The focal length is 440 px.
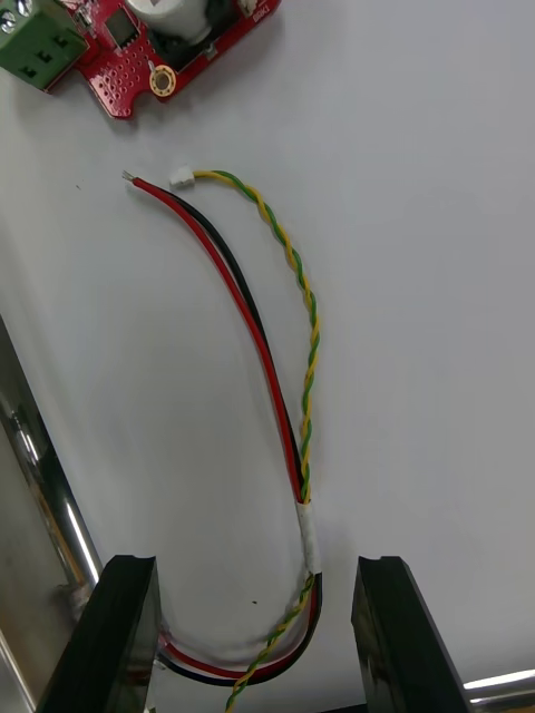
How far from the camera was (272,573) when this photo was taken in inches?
5.38

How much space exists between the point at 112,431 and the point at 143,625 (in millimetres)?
54

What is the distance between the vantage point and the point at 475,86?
0.334 ft

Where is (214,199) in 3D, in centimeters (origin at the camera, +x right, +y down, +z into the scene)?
(-1.1, -3.9, 10.9)

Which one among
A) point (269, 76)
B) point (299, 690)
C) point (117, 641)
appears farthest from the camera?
point (299, 690)

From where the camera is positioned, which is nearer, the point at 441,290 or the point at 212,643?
the point at 441,290

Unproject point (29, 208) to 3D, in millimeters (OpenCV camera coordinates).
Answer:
(-58, -37, 110)

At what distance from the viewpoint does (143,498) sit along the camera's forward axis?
0.131m

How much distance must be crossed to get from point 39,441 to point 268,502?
0.224 feet

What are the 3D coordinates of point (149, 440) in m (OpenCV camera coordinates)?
(-0.031, 0.024, 0.126)

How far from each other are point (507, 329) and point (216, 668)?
14.1 centimetres

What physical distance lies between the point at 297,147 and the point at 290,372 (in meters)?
0.057

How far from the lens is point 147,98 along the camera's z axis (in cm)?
10.3

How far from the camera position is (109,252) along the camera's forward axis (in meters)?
0.113

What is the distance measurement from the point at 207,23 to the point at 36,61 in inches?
1.52

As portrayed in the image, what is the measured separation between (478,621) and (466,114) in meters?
0.149

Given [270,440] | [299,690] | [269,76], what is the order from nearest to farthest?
[269,76], [270,440], [299,690]

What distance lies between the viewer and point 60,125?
0.105 metres

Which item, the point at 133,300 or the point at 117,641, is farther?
the point at 133,300

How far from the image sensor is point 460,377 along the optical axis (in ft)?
0.394

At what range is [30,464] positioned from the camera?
12.3 centimetres

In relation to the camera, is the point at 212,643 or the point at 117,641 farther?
the point at 212,643

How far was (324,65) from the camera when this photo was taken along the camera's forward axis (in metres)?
0.101
